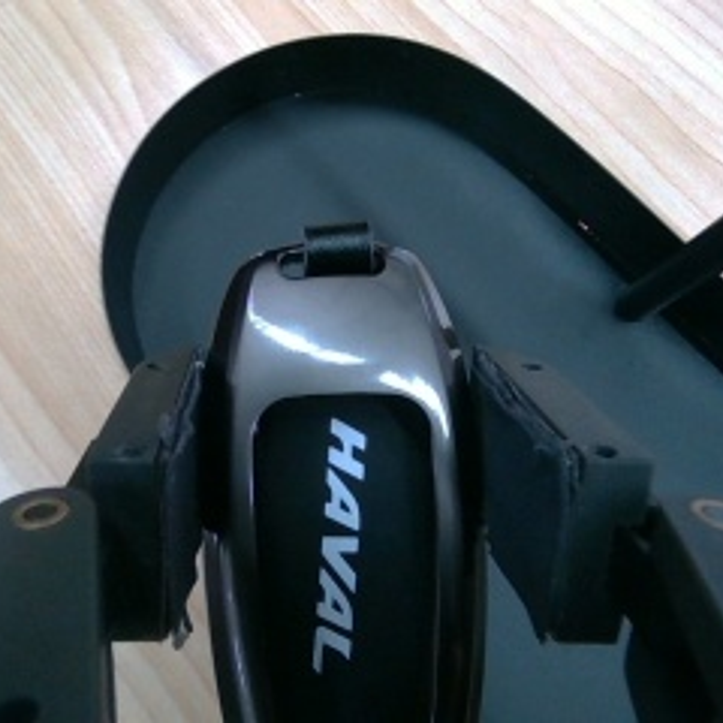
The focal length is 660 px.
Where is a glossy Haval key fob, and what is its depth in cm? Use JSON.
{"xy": [341, 540], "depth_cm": 8.7}
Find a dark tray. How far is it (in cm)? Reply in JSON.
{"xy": [350, 128], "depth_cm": 24.3}
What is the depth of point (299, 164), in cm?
24.2
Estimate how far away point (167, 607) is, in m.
0.075
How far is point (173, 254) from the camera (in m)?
0.240
